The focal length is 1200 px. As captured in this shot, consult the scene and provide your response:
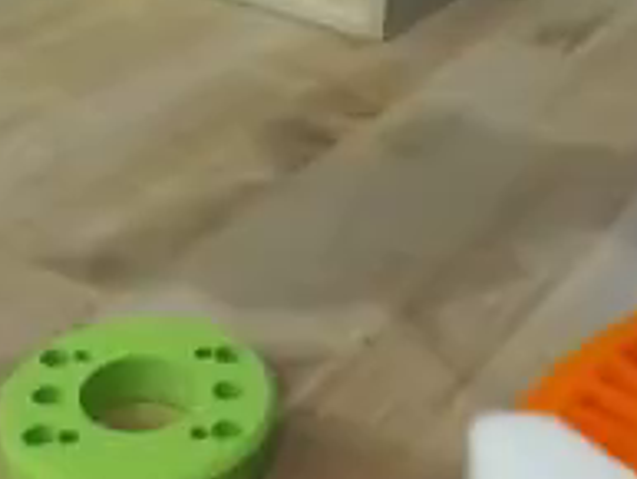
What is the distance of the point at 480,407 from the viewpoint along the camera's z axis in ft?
1.38

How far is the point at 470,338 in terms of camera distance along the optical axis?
0.46 meters

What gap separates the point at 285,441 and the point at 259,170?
0.591 ft

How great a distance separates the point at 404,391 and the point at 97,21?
0.35 meters

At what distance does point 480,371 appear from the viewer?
0.44 meters

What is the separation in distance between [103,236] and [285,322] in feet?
0.31

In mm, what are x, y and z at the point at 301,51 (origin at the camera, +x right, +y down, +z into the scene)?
(-8, -104, 664)

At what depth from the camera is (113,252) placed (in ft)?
1.63

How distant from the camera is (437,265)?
496 millimetres

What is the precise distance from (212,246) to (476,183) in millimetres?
129

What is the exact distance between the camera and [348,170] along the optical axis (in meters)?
0.56

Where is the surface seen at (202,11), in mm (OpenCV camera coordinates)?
(-66, -132, 702)

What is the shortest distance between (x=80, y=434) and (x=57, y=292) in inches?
4.26

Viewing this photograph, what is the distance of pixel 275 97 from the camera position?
0.62 m

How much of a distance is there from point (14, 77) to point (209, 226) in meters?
0.17

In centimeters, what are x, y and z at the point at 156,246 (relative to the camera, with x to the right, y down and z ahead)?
(-6.6, 0.3, 50.2)

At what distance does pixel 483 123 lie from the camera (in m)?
0.60

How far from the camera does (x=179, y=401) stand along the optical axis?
1.345 ft
